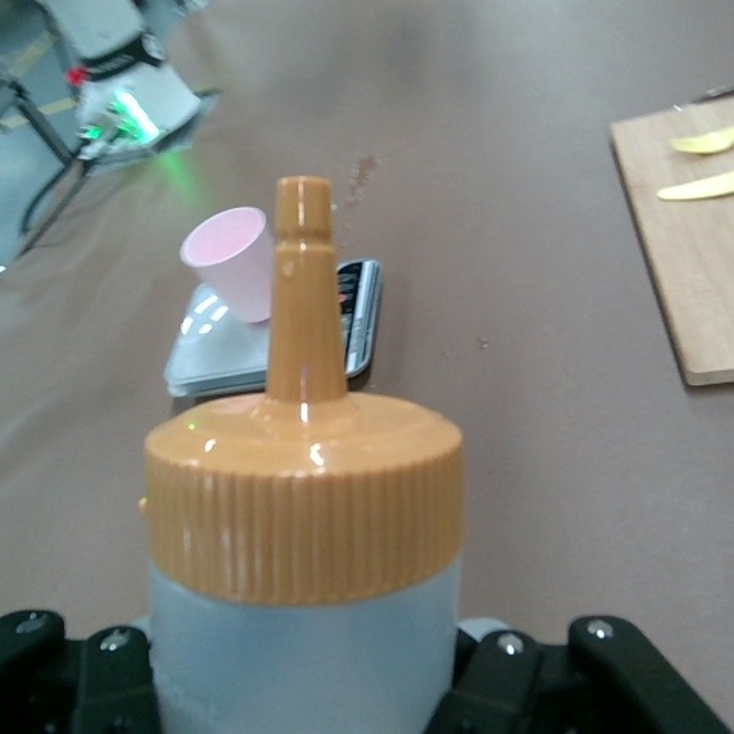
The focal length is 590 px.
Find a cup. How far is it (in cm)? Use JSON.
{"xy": [227, 251], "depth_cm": 49.8}
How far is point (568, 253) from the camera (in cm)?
53.4
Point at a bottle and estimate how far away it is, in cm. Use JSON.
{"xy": [305, 505], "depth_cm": 7.1}
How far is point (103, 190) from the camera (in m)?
0.95
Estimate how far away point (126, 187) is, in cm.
93.3
